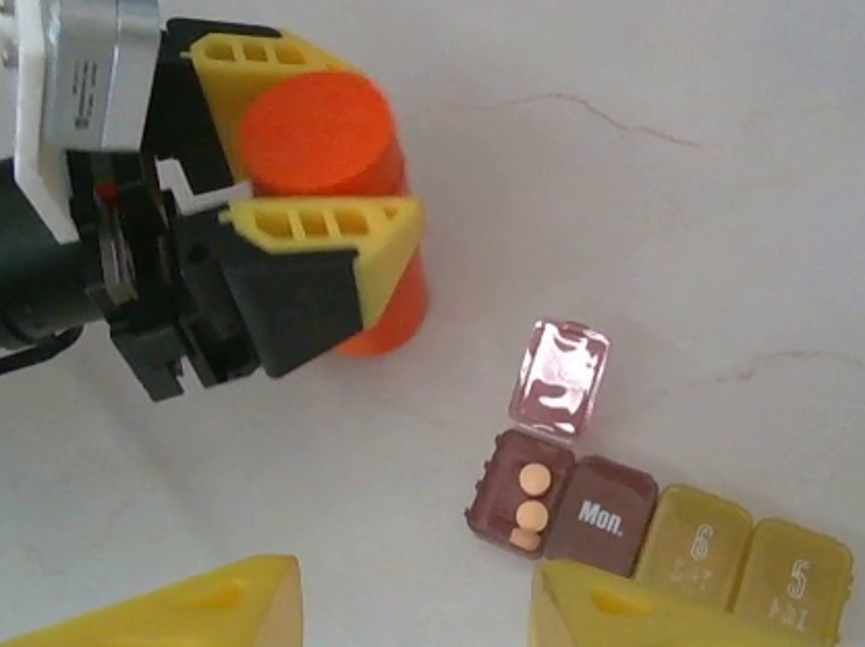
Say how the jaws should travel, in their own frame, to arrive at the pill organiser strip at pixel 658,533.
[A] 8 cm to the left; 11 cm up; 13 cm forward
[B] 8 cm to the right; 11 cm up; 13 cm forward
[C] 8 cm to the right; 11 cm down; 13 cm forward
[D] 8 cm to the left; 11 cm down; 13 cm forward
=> [C]
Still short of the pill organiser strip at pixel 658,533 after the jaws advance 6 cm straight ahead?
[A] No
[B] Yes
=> [B]
